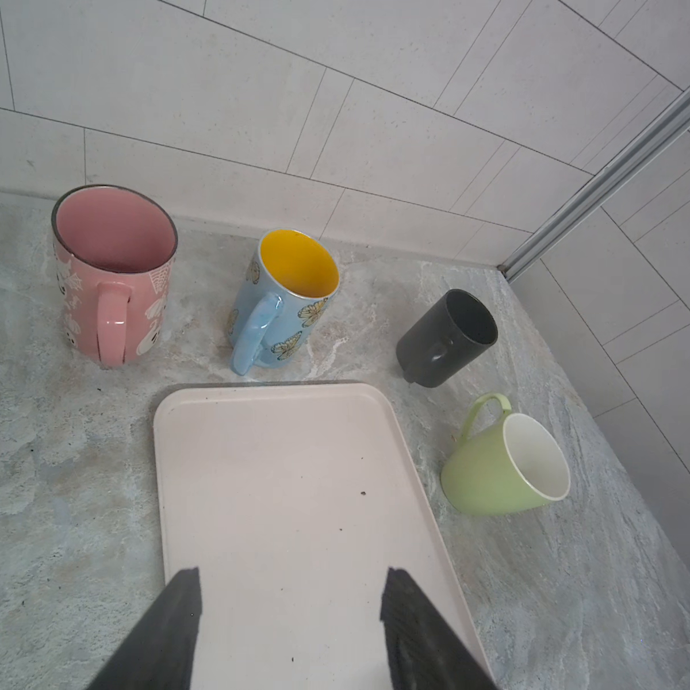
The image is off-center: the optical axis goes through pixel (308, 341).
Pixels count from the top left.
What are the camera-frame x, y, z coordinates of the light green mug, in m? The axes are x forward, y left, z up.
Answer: 0.360, -0.203, -0.093
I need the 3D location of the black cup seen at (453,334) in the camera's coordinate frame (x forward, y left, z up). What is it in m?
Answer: 0.446, -0.189, 0.035
